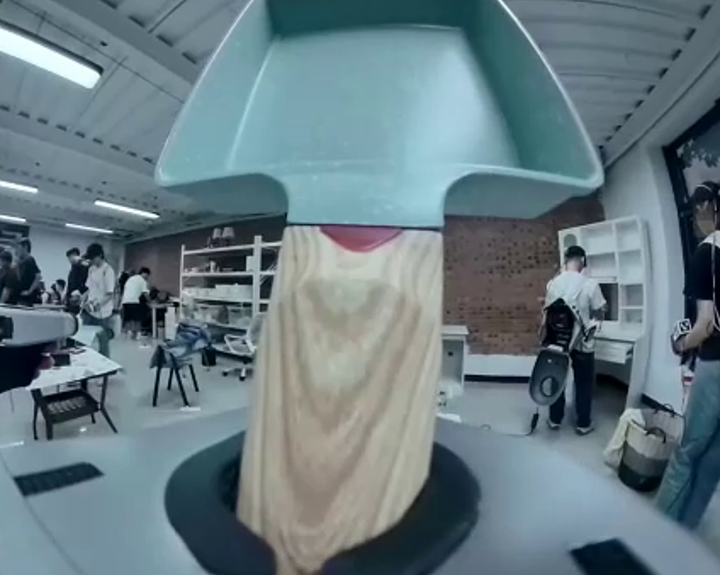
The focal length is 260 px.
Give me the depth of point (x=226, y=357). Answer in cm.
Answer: 410.1 cm
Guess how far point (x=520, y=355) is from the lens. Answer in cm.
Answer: 323.2 cm
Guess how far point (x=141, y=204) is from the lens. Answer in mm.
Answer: 4216 mm
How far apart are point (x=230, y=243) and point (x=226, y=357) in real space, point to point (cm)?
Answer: 203.0 cm
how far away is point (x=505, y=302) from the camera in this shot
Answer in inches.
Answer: 129.8 in
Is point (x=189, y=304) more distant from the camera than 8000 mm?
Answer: no
